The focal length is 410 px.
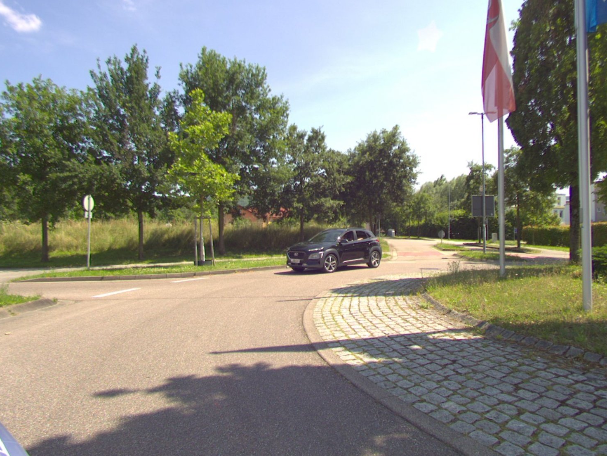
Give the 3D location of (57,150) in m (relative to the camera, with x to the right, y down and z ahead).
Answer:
(-14.59, -4.45, 24.84)

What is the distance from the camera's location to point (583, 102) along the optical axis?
5703 millimetres

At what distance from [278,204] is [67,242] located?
47.1ft

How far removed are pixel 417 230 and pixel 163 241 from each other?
193 ft

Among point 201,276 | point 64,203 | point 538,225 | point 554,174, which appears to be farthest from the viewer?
point 538,225

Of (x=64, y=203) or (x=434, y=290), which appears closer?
(x=434, y=290)

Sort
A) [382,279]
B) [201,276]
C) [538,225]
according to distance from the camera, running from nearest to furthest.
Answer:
[382,279] → [201,276] → [538,225]

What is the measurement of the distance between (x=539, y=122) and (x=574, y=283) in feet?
14.7

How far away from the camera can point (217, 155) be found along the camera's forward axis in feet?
81.5

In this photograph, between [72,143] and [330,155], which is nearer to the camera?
[72,143]

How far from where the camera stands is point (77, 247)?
1108 inches

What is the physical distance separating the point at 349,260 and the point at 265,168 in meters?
15.4

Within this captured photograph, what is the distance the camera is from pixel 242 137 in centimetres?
2478

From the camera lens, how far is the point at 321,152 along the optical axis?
3112 centimetres

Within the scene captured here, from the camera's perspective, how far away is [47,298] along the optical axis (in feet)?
33.4

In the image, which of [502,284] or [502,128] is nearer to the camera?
[502,284]

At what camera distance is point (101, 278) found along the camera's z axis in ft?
47.0

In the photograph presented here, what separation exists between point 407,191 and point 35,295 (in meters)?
28.5

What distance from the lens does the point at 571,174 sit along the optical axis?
34.0 ft

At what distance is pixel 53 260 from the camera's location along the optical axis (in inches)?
1028

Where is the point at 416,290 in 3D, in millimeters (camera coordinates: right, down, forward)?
(2489, 1341, 8992)

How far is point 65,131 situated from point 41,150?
201cm

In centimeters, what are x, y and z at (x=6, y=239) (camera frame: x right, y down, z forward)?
(-1960, 72, 2781)
